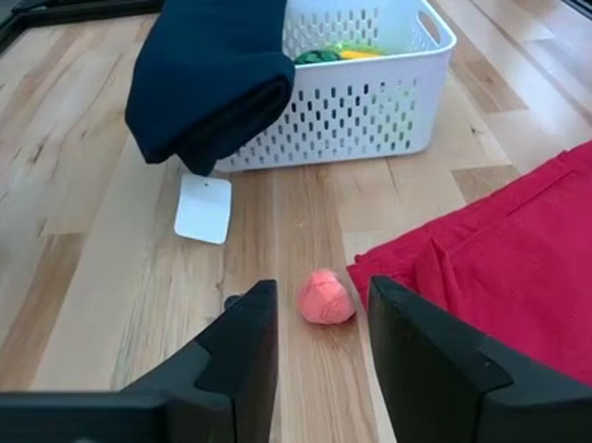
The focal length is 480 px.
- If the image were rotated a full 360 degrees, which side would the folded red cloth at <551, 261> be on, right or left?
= right
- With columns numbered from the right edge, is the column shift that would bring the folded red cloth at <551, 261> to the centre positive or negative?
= positive
